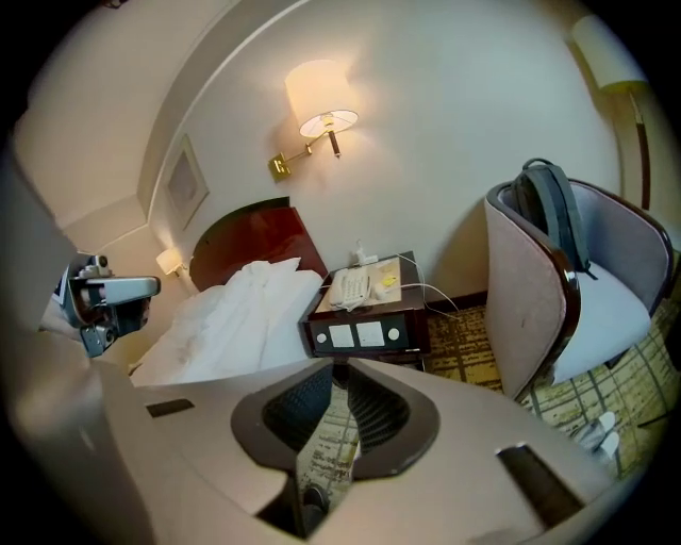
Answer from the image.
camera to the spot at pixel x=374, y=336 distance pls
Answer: Close to 536 millimeters.
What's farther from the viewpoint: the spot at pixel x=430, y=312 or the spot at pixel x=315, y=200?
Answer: The spot at pixel x=430, y=312, it's more distant.
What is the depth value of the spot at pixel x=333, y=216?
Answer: It's roughly 853 millimeters from the lens.
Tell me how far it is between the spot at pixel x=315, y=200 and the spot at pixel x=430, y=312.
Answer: I'd say 1008 millimeters.
